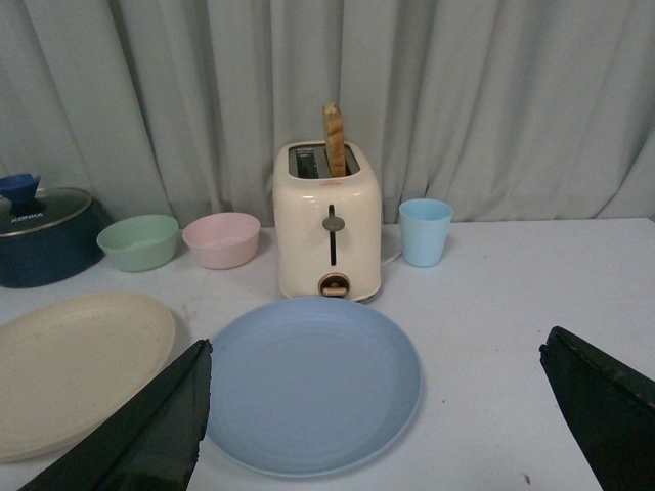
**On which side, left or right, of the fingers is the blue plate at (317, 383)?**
Left

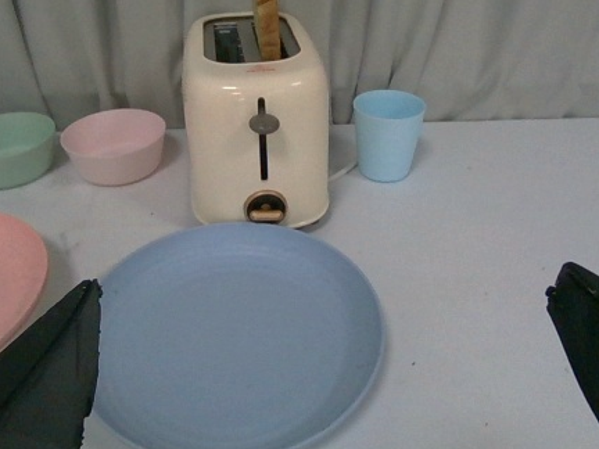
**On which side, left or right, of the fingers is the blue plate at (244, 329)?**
Left

